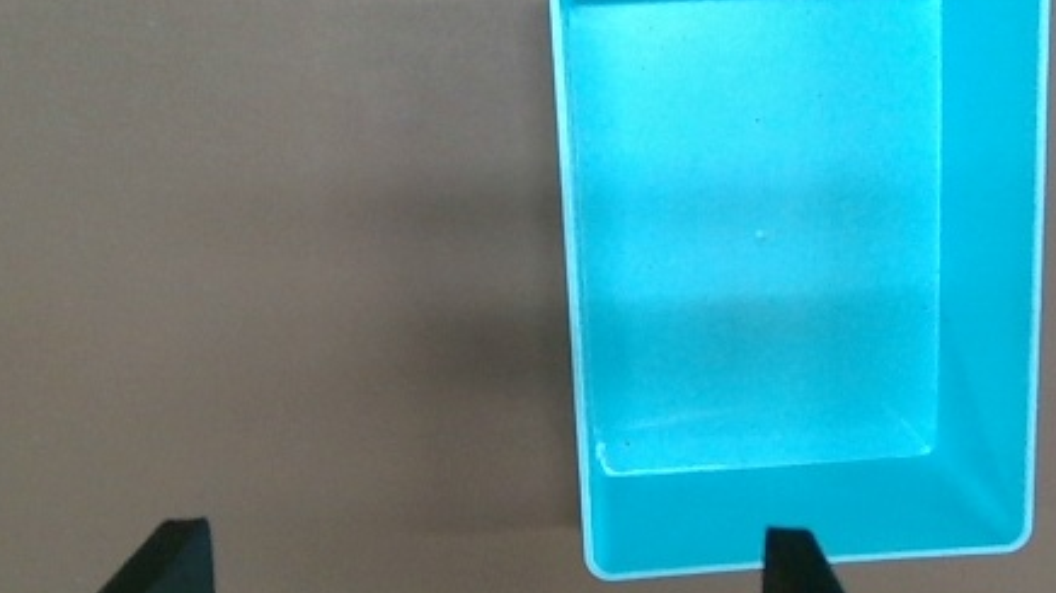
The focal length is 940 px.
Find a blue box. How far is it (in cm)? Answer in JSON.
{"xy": [802, 139], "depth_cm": 55.7}
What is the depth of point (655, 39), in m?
0.545
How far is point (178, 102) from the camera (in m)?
0.547
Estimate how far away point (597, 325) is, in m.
0.576
